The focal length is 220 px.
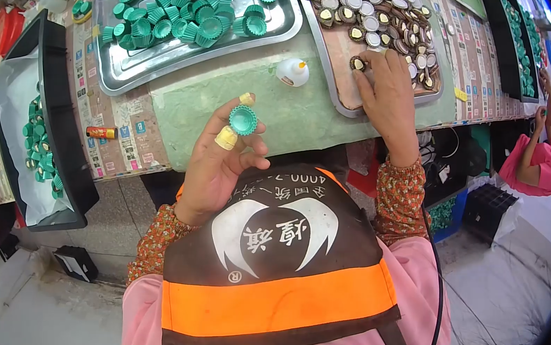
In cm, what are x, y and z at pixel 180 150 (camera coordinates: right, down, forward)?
(-15.6, -3.6, 32.7)

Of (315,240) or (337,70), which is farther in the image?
(337,70)

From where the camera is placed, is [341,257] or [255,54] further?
[255,54]

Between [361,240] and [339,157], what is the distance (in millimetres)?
279

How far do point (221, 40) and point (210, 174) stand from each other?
0.712 feet

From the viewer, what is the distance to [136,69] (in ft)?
0.907

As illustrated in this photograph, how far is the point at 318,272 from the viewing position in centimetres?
21.1

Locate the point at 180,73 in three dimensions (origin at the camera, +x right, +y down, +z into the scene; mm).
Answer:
(-148, -156, 289)

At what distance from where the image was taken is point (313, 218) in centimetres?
26.0

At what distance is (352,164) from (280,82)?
102.2 centimetres

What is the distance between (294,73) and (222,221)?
200 millimetres

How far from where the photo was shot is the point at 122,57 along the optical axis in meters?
0.269

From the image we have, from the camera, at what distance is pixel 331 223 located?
0.829 feet

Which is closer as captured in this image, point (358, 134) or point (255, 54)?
point (255, 54)

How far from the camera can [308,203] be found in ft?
0.940

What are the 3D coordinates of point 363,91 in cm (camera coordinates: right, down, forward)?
(13.1, -11.6, 27.9)

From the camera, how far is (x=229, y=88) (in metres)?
0.304

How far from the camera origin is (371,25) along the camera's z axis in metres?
0.259

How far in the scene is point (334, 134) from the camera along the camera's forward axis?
0.341 metres

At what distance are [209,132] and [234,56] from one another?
135 mm

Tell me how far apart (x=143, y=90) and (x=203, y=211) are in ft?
0.748
